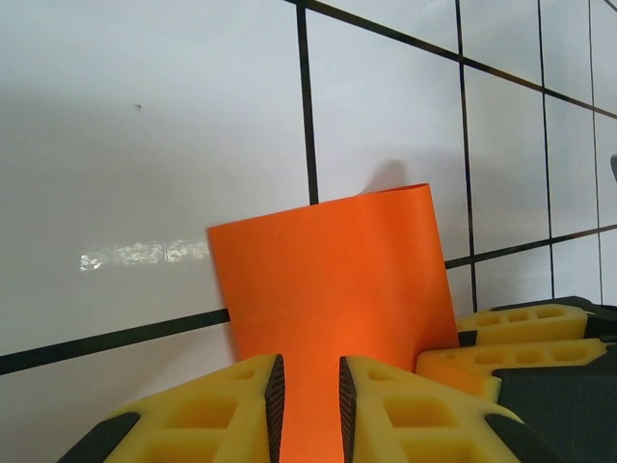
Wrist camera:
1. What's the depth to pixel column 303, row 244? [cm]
Looks like 12.6 cm.
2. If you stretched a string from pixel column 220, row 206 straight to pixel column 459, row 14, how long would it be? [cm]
approx 16.3 cm
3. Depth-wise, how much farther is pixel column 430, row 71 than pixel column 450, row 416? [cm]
by 10.9 cm
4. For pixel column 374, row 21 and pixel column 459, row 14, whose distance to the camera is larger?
I think pixel column 459, row 14.
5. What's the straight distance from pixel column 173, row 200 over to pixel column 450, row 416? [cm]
The distance is about 8.1 cm.
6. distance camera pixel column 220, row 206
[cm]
I'd say 11.0 cm.
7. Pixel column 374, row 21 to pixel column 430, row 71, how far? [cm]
Somewhere around 3.8 cm.
